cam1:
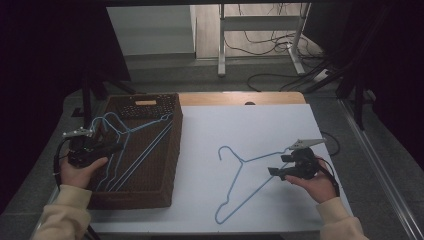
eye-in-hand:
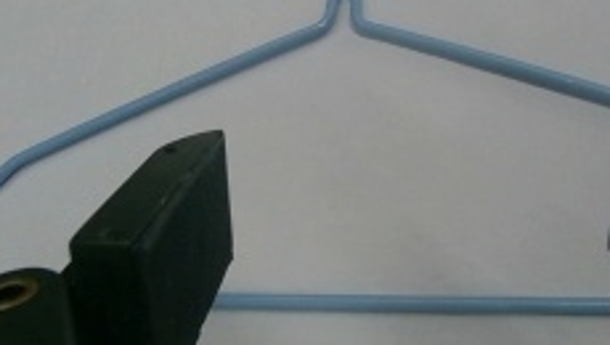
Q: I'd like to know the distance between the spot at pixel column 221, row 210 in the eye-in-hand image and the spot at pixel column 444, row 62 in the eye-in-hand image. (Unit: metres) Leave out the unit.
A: 0.124
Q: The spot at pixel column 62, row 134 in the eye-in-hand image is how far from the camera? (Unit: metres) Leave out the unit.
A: 0.227
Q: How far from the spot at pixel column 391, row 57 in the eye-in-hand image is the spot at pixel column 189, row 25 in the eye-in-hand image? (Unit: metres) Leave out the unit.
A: 0.085
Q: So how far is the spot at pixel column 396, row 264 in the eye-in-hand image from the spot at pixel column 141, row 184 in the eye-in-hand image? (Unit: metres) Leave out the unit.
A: 0.105
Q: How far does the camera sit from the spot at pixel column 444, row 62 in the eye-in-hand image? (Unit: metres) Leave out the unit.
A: 0.195
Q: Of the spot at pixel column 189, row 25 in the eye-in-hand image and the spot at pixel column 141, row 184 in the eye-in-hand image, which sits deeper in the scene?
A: spot at pixel column 189, row 25 in the eye-in-hand image
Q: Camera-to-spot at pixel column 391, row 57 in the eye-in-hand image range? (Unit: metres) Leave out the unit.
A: 0.202
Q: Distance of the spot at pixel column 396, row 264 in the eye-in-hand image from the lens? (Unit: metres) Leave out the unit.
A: 0.173
